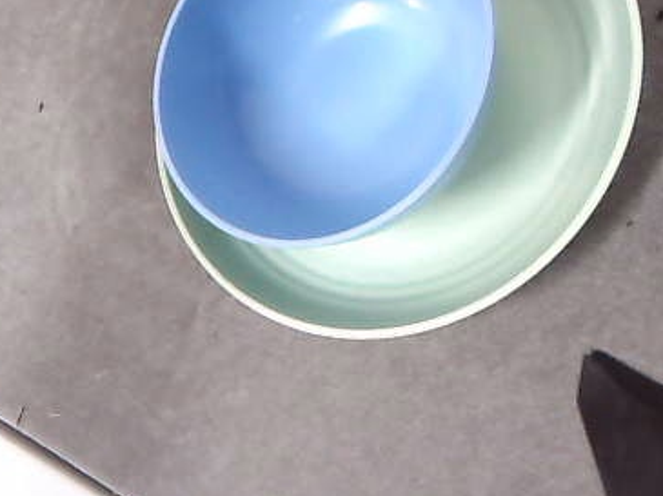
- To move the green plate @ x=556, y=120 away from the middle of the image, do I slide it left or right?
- Right
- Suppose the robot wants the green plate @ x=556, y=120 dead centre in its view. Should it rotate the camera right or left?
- Right
